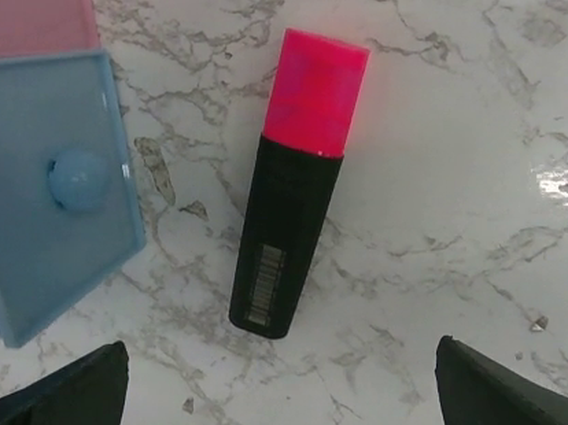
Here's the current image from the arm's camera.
How big is the pink-capped highlighter located at 320,76 along its longest side? 10.3 centimetres
What gripper opening do I need for the pink-capped highlighter located at 320,76? 2.6 centimetres
